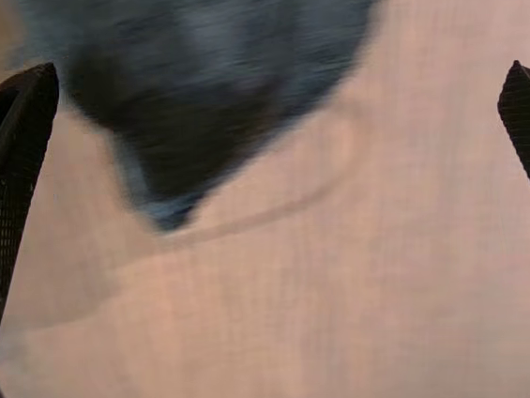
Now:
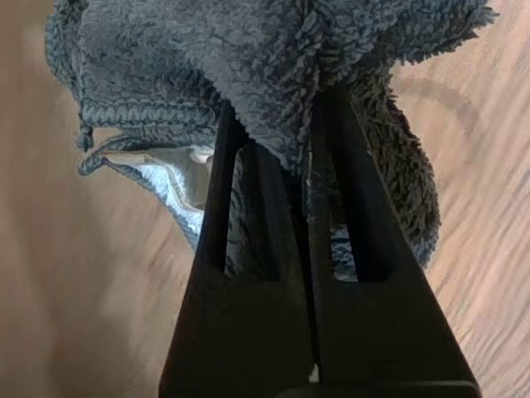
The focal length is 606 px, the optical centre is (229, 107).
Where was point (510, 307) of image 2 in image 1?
[323, 373]
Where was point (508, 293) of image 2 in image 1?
[314, 365]
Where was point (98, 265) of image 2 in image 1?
out of view
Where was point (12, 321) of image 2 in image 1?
out of view
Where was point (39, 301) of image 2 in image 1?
out of view
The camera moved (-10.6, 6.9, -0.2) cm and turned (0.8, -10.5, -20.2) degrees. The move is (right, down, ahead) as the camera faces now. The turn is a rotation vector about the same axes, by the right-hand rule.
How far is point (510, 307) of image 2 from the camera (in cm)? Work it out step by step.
In image 1: (323, 373)
Lens distortion: too large to triangulate
Estimated depth ≈ 35.0 cm
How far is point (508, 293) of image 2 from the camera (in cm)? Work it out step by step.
In image 1: (314, 365)
Lens distortion: too large to triangulate
Estimated depth ≈ 34.4 cm
